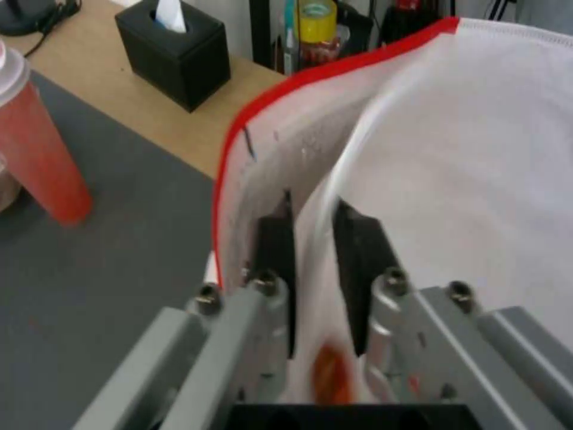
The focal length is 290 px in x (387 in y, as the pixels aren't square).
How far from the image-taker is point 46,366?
1.185 feet

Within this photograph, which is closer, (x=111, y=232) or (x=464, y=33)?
(x=464, y=33)

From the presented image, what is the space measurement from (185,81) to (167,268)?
0.937ft

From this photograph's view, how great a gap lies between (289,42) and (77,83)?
21.86 inches

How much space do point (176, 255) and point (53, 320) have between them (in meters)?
0.17

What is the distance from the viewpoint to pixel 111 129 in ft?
1.87

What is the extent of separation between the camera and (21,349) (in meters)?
0.37

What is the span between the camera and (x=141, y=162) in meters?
0.53

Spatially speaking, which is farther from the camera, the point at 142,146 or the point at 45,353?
the point at 142,146

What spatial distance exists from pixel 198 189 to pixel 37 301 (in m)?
0.25

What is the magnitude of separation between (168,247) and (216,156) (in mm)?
162

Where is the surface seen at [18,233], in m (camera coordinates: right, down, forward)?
(-0.425, 0.021, 0.453)

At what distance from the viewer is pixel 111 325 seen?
38.7cm

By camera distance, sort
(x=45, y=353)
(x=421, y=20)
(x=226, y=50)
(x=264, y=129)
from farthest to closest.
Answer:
1. (x=421, y=20)
2. (x=226, y=50)
3. (x=45, y=353)
4. (x=264, y=129)

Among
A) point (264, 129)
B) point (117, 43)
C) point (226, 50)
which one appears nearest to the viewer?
point (264, 129)

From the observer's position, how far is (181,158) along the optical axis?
1.756ft

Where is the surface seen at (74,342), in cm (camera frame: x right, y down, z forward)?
(-27.8, 12.4, 37.6)

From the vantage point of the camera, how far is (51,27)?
74.7cm

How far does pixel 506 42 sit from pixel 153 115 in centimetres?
59.3

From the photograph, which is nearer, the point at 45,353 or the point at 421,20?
the point at 45,353

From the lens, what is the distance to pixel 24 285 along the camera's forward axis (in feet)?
1.35

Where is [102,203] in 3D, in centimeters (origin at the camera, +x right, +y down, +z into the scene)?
(-30.8, -1.5, 48.0)

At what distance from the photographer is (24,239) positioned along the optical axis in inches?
17.60
